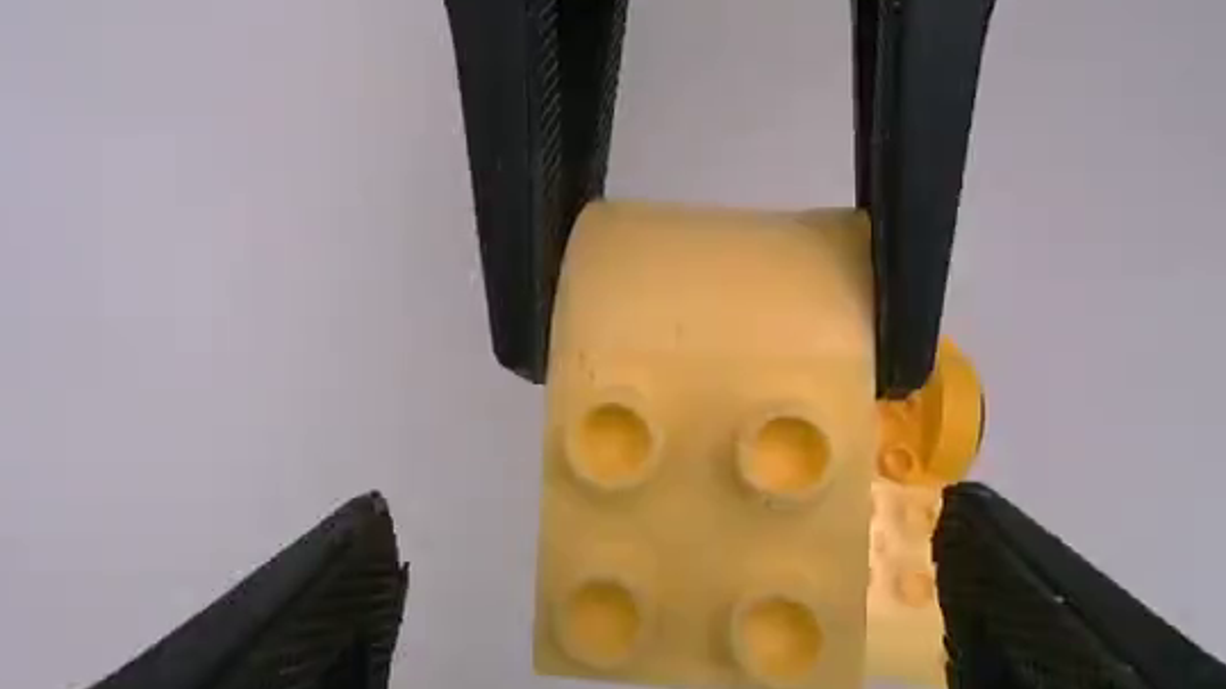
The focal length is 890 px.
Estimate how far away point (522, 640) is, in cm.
24.0
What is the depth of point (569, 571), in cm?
8.6
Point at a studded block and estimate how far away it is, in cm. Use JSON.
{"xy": [706, 537], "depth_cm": 8.4}
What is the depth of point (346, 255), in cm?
27.6
